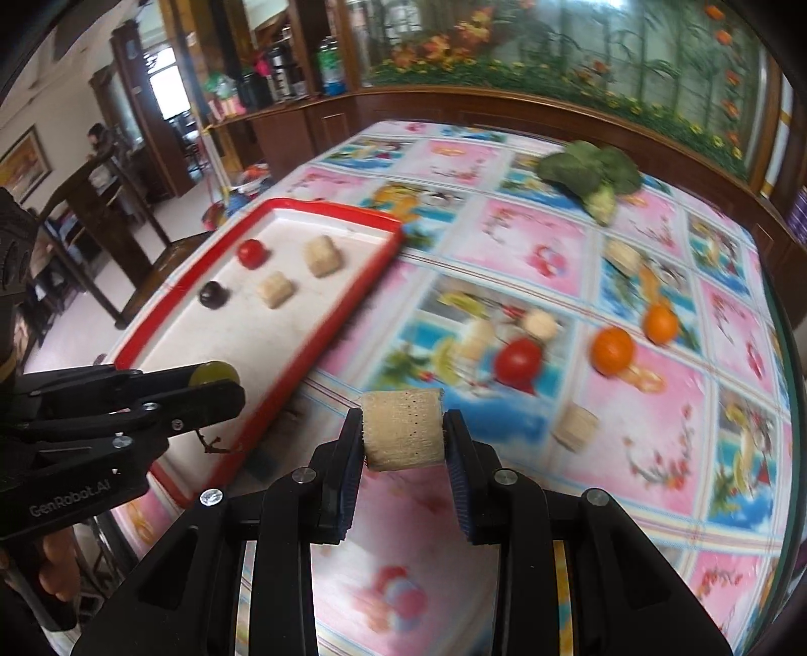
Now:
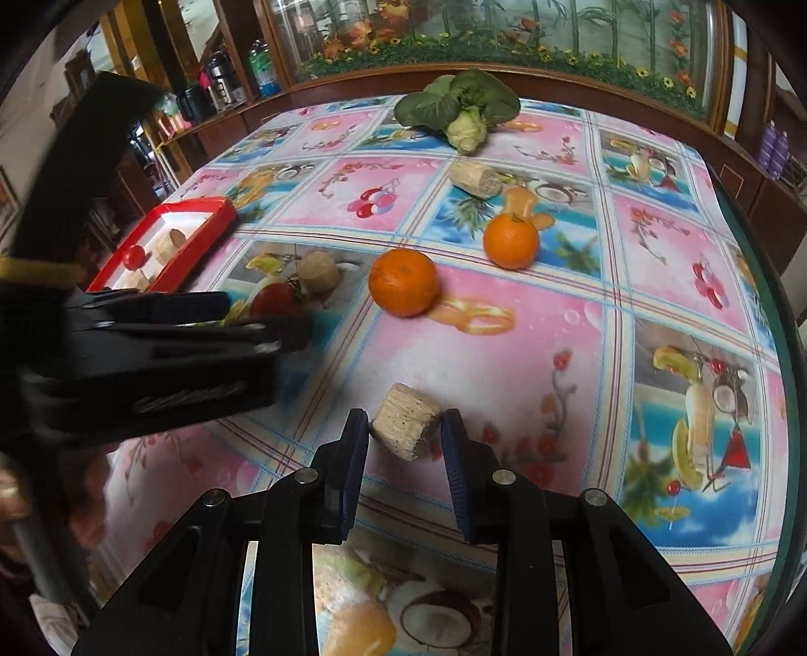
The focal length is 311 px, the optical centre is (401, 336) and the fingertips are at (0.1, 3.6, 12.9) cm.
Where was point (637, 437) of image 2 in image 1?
[719, 462]
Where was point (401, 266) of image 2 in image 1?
[619, 341]
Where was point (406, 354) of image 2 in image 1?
[611, 405]
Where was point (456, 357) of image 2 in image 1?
[639, 408]
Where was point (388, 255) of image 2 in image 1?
[607, 330]
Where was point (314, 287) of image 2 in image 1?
[540, 343]
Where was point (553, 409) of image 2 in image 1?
[684, 443]
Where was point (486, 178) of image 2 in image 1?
[637, 262]
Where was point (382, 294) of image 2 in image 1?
[607, 361]
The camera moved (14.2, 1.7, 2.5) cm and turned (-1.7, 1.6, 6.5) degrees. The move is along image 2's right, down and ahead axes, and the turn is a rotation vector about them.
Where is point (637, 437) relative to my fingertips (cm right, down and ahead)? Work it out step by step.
Match in image 1: (719, 462)
Lens distortion: too large to triangulate
Estimated depth ≈ 11.0 cm
Right of the camera ≈ 11.2 cm
Down from the camera ≈ 4.8 cm
From the fingertips = (right, down, depth) - fingertips = (11.2, 4.8, 11.0) - (0.1, 3.6, 12.9) = (11.1, 1.2, -1.9) cm
Between the fingers? no
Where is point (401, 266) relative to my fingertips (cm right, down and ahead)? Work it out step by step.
Match in image 1: (619, 341)
Lens distortion: too large to triangulate
Estimated depth ≈ 14.8 cm
Right of the camera = (x - centre x) · depth / focal length = (401 - 401) · 14.8 / 311 = 0.0 cm
Down from the camera = (y - centre y) · depth / focal length = (266 - 336) · 14.8 / 311 = -3.3 cm
From the fingertips = (right, down, depth) - fingertips = (0.0, -3.3, 14.8) - (0.1, 3.6, 12.9) = (-0.1, -6.9, 1.9) cm
Between the fingers? no
